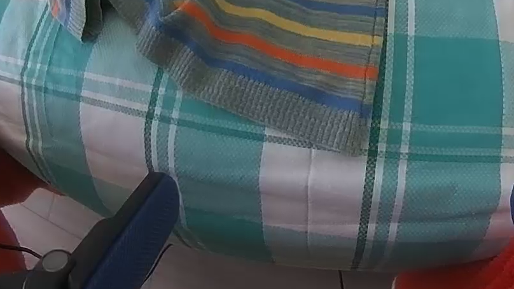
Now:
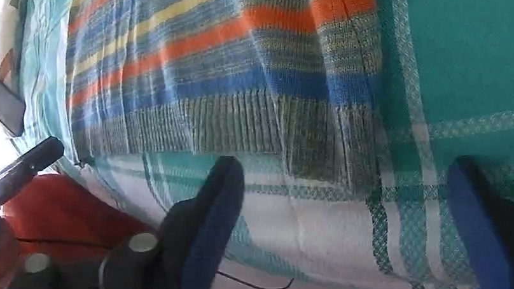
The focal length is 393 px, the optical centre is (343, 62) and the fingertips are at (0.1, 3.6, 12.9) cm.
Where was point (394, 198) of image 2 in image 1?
[384, 156]
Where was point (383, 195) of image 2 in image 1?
[378, 154]
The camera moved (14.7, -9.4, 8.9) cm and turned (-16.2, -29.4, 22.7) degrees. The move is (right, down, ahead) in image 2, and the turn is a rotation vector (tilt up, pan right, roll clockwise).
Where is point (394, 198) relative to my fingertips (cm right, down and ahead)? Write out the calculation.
In image 1: (384, 156)
Lens distortion: small
With the camera's turn undone = (384, 156) rotated by (16.2, 29.4, -22.7) degrees = (633, -22)
Parallax in x = 633 − 394 = 239 px
Pixels from centre = 633 − 343 = 290 px
Depth = (focal length × move right − pixels from centre × move ahead) / parallax = (393 × 14.7 − 290 × 8.9) / 239 = (5777.1 − 2581) / 239 = 3196.1 / 239 = 13.4 cm
Right of the camera ≈ 1.8 cm
Down from the camera ≈ 4.9 cm
From the fingertips = (right, down, depth) − fingertips = (1.8, 4.9, 13.4) − (0.1, 3.6, 12.9) = (1.7, 1.3, 0.5) cm
Between the fingers? maybe
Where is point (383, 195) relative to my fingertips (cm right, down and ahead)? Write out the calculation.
In image 1: (378, 154)
Lens distortion: small
With the camera's turn undone = (378, 154) rotated by (16.2, 29.4, -22.7) degrees = (624, -22)
Parallax in x = 624 − 383 = 241 px
Pixels from centre = 624 − 343 = 281 px
Depth = (focal length × move right − pixels from centre × move ahead) / parallax = (393 × 14.7 − 281 × 8.9) / 241 = (5777.1 − 2500.9) / 241 = 3276.2 / 241 = 13.6 cm
Right of the camera ≈ 1.4 cm
Down from the camera ≈ 4.8 cm
From the fingertips = (right, down, depth) − fingertips = (1.4, 4.8, 13.6) − (0.1, 3.6, 12.9) = (1.3, 1.2, 0.7) cm
Between the fingers? maybe
